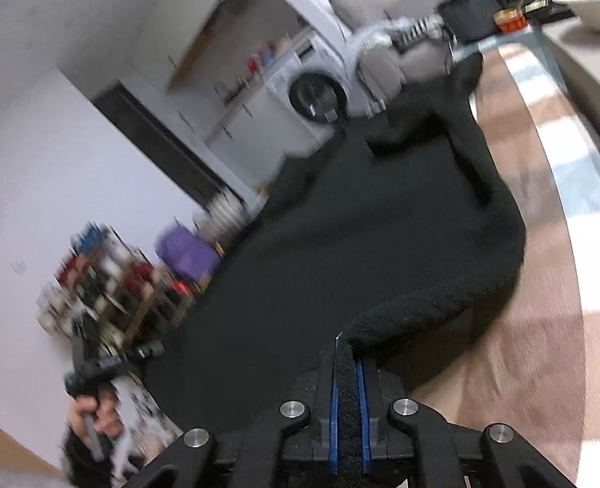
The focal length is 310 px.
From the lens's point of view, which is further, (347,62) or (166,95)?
(166,95)

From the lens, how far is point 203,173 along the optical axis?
12.497 feet

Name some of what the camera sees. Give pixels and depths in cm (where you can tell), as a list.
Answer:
- garment (329,237)
- black pot (472,12)
- shoe rack (97,282): 182.8 cm

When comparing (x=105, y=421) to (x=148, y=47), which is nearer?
(x=105, y=421)

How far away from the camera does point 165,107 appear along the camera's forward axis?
347.1 cm

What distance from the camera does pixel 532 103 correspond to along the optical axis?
24.3 cm

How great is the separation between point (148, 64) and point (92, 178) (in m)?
1.984

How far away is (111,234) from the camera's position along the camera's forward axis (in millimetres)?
2022

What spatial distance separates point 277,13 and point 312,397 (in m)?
3.383

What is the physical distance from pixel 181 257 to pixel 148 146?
2118 millimetres

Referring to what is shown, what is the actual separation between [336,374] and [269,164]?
3.684 meters

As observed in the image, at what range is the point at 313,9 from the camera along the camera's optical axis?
1.951 m

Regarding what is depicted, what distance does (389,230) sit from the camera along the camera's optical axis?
0.267 meters

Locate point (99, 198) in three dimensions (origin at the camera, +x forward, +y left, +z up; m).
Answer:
(2.093, 1.619, 0.398)

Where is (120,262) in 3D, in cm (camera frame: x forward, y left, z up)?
(197.3, 131.1, -10.3)

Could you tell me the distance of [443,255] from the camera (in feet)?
0.655

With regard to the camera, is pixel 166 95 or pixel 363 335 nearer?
pixel 363 335

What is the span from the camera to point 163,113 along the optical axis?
3.463 metres
